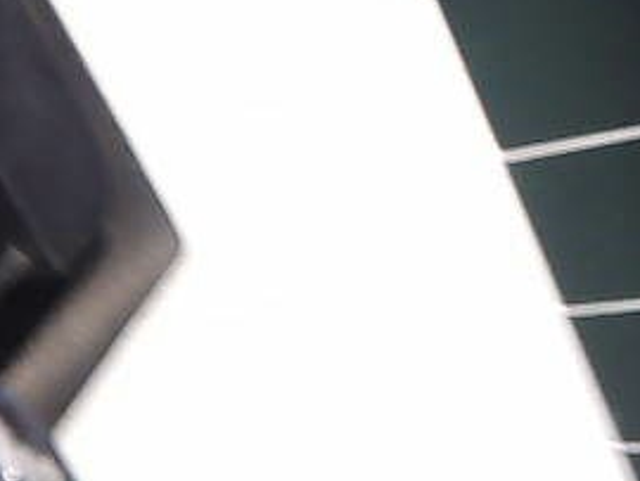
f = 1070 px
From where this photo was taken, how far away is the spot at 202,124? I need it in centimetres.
35.0
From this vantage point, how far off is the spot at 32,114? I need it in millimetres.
273
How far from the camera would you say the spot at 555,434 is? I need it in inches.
18.9
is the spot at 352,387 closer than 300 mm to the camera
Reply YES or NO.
NO.
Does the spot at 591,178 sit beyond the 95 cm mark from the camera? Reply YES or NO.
NO.
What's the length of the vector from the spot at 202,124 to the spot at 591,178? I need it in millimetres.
153
